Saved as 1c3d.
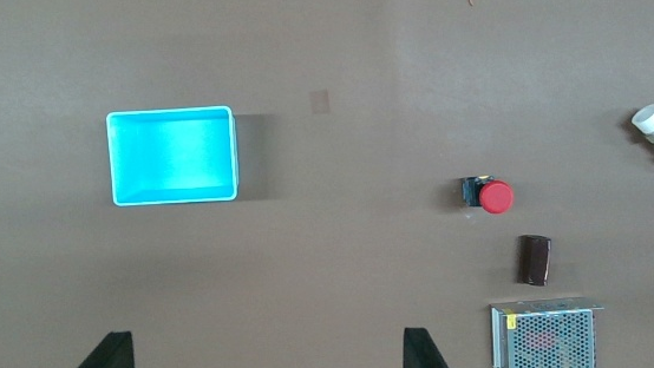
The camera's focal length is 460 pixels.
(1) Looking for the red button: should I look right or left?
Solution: Right.
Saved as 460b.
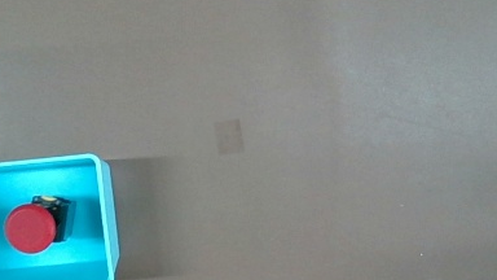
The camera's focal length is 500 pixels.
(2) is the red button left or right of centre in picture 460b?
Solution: Left.
